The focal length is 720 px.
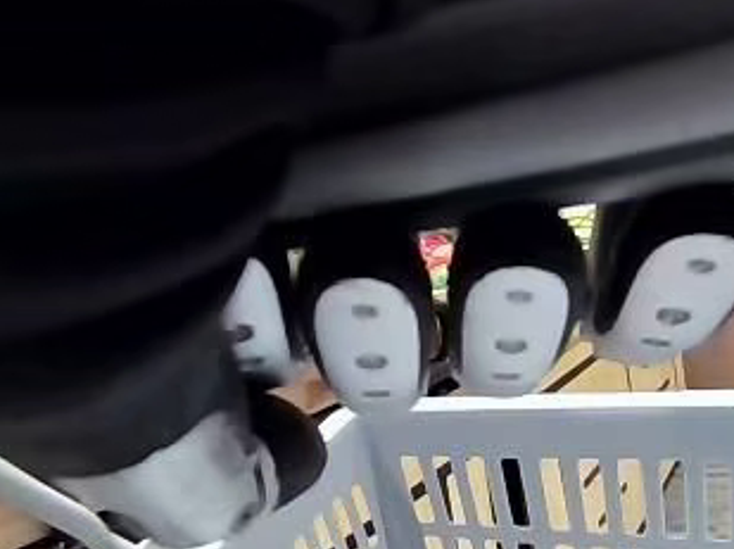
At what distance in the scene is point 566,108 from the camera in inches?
2.78

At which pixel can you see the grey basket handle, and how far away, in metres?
(716, 79), 0.067 metres

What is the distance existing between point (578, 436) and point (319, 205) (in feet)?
0.689

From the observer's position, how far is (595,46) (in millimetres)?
67

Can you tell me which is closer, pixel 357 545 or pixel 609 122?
pixel 609 122

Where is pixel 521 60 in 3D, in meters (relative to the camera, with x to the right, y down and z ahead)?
(0.014, -0.019, 0.069)

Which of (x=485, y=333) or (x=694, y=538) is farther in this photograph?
(x=694, y=538)

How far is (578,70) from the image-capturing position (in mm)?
69

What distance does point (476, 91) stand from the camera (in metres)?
0.072

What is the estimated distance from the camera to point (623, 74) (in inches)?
2.69

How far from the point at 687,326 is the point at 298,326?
0.162ft

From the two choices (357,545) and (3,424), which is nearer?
(3,424)

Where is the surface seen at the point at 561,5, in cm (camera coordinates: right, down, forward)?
(1.6, -2.2, 6.5)

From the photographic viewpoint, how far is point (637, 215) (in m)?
0.083

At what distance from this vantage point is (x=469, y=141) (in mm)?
74

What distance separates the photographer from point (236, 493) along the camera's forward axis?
94 mm

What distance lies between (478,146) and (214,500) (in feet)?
0.180

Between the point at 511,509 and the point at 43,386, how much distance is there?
0.266m
